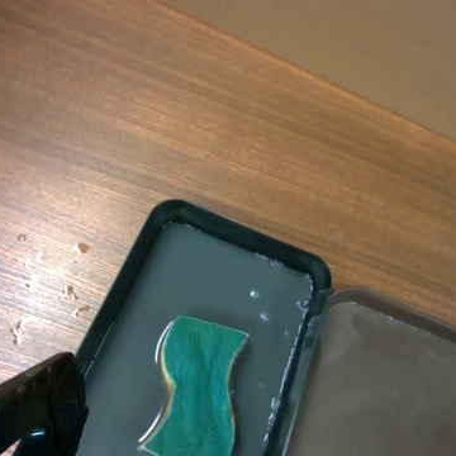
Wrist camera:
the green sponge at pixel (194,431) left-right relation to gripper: left
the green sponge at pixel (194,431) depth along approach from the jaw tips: 6.2 inches
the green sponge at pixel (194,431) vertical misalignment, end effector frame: 8.8 inches down
